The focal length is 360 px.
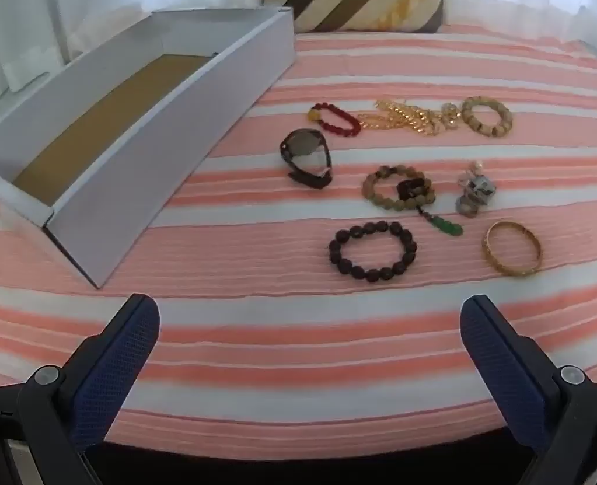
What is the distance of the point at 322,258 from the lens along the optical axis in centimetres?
33.3

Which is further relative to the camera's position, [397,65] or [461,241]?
[397,65]

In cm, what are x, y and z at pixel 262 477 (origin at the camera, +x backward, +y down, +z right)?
(-22.2, 17.2, -2.7)

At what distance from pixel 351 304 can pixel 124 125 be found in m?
0.426

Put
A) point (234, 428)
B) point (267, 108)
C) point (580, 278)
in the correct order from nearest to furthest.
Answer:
point (234, 428) < point (580, 278) < point (267, 108)

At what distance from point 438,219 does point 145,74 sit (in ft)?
1.876

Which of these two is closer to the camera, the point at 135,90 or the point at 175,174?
the point at 175,174

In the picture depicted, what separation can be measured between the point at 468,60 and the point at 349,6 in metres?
0.255

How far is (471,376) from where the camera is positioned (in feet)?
0.826

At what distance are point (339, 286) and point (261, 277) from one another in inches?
2.76

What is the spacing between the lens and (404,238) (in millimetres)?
332

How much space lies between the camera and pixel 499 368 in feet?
0.267

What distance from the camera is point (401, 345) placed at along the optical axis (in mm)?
276

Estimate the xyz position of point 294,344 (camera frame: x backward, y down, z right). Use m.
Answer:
(-0.285, 0.083, -0.003)

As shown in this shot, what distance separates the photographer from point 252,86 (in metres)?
0.474

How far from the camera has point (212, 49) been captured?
56.8cm

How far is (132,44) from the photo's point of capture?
0.559m

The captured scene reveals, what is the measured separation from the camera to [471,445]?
219mm

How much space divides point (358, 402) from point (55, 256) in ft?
1.047

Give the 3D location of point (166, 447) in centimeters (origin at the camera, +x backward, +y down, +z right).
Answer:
(-23.6, 16.2, -10.2)

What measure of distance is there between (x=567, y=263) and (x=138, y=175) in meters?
0.448

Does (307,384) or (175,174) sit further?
(175,174)

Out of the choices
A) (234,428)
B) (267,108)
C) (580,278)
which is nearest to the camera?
(234,428)
